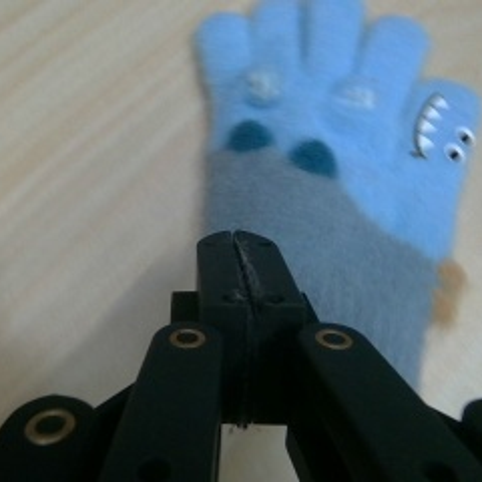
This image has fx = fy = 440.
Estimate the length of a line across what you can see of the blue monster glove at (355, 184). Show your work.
Physical size: about 7.4 cm
Edge pixels: (209, 152), (454, 207)
Size in pixels = sqrt((454 - 209)^2 + (207 - 152)^2) = 251 px
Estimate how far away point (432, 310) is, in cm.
11.7
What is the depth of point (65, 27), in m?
0.154
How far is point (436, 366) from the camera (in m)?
0.113
